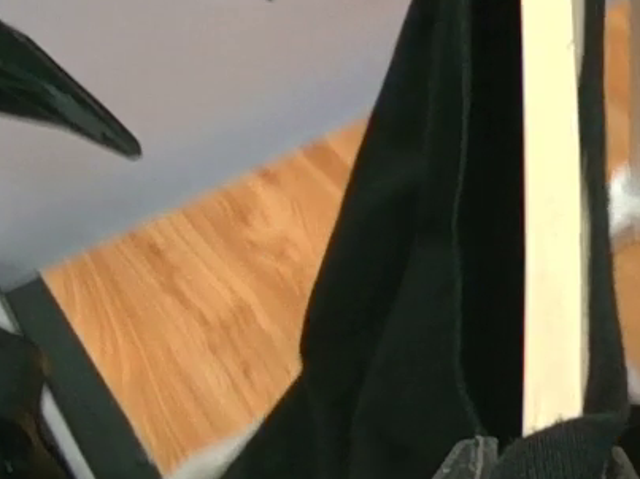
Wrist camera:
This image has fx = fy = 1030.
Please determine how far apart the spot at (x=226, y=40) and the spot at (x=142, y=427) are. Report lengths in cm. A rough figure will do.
37

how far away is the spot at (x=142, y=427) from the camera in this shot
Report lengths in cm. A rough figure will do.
75

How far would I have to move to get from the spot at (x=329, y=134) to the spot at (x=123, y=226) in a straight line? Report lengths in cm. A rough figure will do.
21

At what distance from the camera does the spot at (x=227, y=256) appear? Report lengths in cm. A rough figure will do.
87

